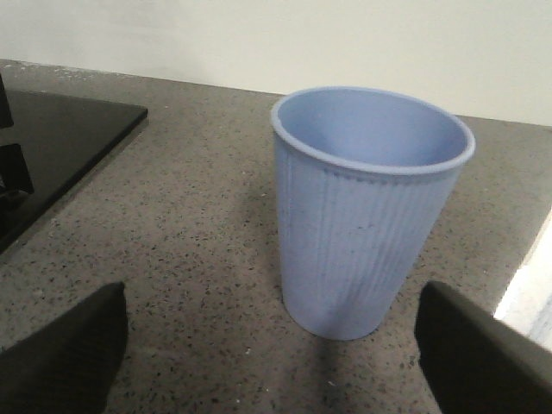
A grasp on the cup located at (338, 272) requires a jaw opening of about 7 cm.
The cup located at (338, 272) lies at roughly 18 cm from the camera.
